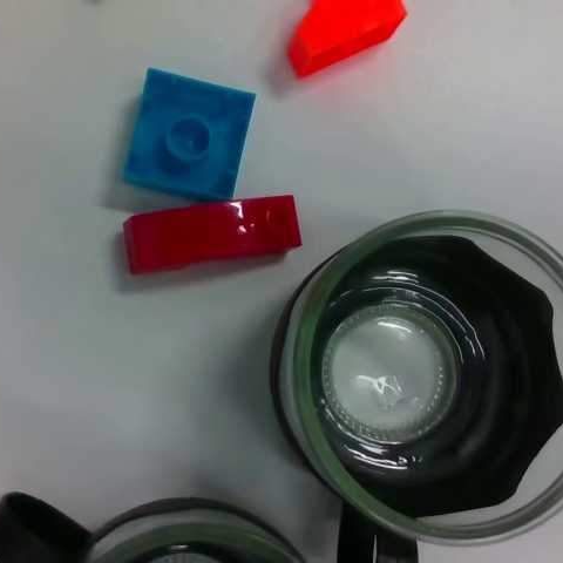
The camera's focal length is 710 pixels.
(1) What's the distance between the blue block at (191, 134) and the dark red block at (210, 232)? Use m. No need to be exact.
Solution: The distance separating the blue block at (191, 134) and the dark red block at (210, 232) is roughly 0.03 m.
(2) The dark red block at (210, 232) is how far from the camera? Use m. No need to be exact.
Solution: The picture puts the dark red block at (210, 232) at a depth of 0.20 m.
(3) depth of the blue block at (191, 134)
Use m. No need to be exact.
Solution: The blue block at (191, 134) appears at a camera distance of 0.21 m.
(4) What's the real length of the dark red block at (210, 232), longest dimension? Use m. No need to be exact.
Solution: Measured along its longest side, the dark red block at (210, 232) is about 0.05 m.
